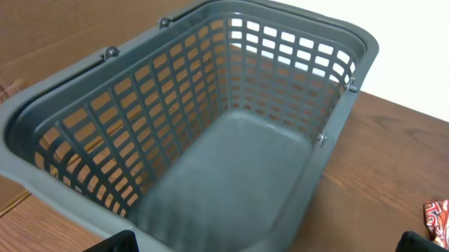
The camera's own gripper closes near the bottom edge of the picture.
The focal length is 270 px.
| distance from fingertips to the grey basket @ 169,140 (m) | 0.440 |
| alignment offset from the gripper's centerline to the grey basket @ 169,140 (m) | left by 0.176, down by 0.130 |
